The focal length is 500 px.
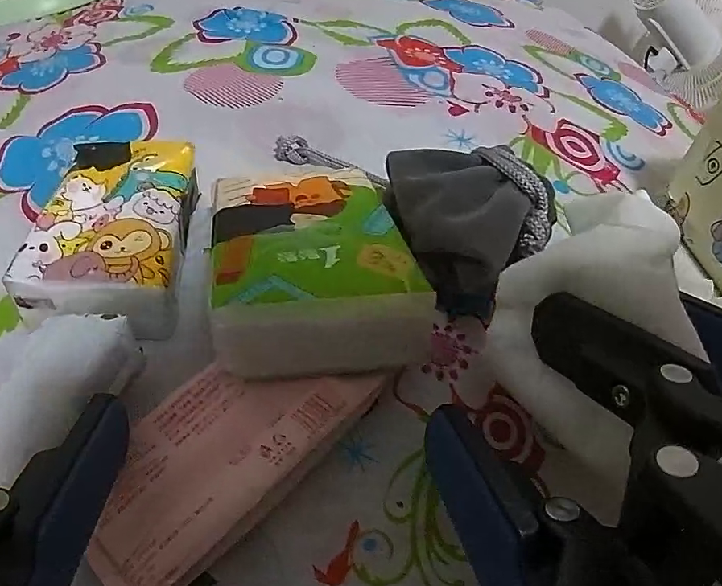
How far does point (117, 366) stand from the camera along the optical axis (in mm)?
116

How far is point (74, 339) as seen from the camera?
0.366ft

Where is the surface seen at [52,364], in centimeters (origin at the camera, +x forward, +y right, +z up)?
(10.5, -7.6, -1.9)

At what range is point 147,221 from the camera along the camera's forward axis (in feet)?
0.448

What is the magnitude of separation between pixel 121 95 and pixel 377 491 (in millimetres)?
232

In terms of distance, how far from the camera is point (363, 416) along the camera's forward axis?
0.449 ft

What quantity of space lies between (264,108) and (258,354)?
0.160 meters

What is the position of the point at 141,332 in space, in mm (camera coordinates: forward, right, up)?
(135, -64, -12)

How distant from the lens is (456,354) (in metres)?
0.154

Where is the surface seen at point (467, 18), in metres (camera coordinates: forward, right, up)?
(0.388, 0.104, 0.241)

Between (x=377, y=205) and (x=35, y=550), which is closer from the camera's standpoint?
(x=35, y=550)

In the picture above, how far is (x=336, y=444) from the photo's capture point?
0.129 meters

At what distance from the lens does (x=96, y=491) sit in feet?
0.264

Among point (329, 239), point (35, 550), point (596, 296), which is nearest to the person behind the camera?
point (35, 550)

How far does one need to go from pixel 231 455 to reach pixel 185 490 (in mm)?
14

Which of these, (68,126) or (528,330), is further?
(68,126)

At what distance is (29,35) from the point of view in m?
0.286

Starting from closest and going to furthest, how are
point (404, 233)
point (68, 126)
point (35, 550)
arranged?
point (35, 550), point (404, 233), point (68, 126)

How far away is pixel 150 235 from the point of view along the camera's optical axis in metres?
0.133

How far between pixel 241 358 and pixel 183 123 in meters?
0.150

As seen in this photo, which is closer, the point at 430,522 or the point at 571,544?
the point at 571,544

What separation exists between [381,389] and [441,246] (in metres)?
0.045

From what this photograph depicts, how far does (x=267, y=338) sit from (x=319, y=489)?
4.3 centimetres
